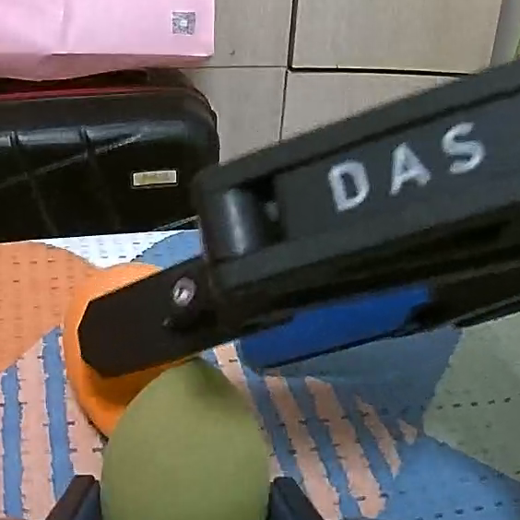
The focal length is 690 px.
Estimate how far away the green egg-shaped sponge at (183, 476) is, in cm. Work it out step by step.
True size ≈ 3.6 cm
Endpoints: (103, 466), (269, 488)
Apparent size = √((269 − 103)² + (488 − 466)²) = 167 px
Depth = focal length × true size / apparent size = 690 × 3.6 / 167 = 14.9 cm
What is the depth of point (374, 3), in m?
0.869
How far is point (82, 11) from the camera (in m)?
0.677
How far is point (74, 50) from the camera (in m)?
0.689
